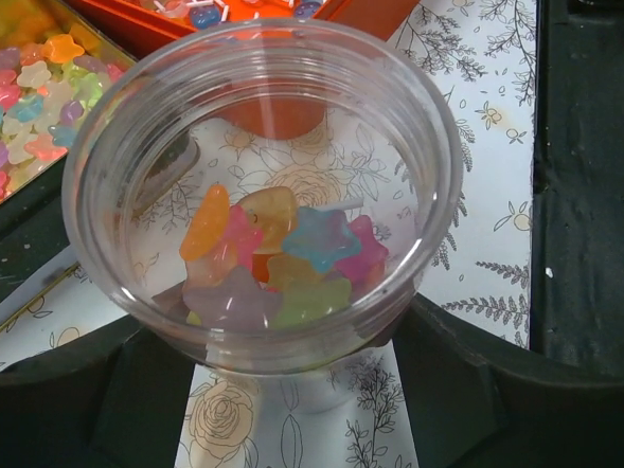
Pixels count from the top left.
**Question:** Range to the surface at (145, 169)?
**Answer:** 12.1 centimeters

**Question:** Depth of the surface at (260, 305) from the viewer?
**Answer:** 9.4 centimeters

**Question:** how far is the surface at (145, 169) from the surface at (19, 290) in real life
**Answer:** 11.9 centimeters

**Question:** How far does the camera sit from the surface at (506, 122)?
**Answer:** 21.8 centimeters

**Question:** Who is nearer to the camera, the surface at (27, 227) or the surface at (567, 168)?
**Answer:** The surface at (27, 227)

